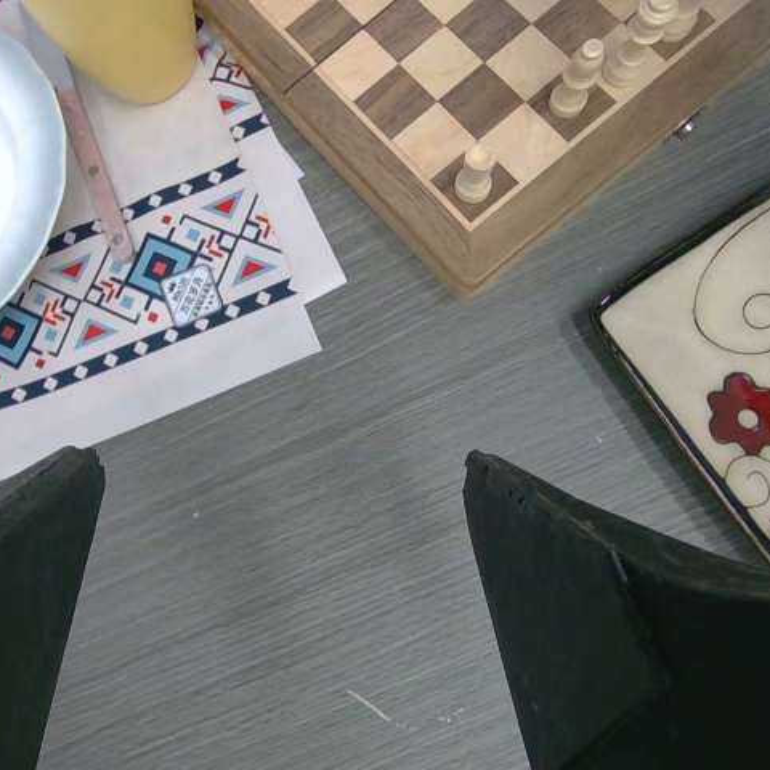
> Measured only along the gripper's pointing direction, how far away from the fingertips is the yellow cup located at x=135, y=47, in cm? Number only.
24.9
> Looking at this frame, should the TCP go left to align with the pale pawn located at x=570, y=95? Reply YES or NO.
NO
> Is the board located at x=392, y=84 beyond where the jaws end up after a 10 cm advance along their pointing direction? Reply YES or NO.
YES
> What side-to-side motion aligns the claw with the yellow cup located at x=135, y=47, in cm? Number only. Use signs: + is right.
-7.4
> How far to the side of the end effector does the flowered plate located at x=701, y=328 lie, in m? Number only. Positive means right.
0.194
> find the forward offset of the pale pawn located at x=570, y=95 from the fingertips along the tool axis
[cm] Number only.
21.1
